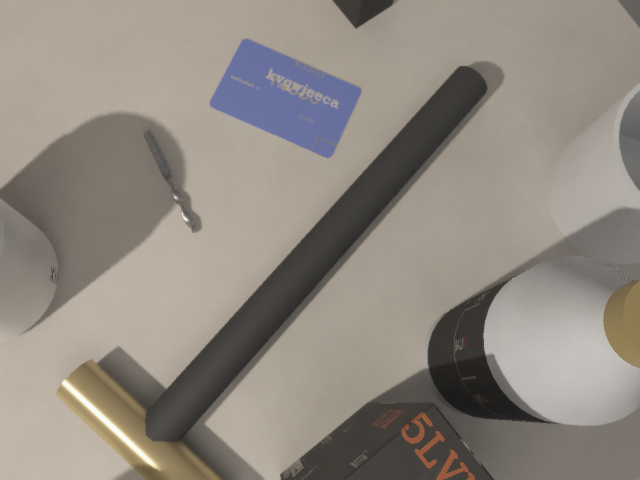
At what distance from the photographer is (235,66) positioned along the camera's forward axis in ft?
1.450

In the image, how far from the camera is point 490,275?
42.3 centimetres

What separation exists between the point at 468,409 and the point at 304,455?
0.314 ft

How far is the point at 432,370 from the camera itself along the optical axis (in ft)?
1.258

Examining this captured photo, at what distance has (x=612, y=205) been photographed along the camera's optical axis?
37.0 centimetres

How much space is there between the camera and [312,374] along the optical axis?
400 mm

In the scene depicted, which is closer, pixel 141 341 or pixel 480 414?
pixel 480 414

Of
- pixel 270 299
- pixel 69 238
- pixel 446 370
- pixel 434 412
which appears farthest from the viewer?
pixel 69 238

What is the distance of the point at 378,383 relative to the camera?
402 millimetres

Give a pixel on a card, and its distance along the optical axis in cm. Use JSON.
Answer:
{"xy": [285, 98], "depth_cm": 43.9}

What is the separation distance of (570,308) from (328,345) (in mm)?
185

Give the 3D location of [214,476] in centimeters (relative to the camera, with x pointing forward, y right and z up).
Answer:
(36.6, -5.7, -12.8)

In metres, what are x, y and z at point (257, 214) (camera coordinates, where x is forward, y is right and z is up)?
(0.421, -0.039, 0.016)

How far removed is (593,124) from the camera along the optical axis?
396mm

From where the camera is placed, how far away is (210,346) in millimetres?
379

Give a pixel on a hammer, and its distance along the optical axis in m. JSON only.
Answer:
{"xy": [265, 309], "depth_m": 0.382}

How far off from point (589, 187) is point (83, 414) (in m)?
0.307

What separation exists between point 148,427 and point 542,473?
22.8cm

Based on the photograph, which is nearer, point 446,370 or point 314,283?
point 446,370
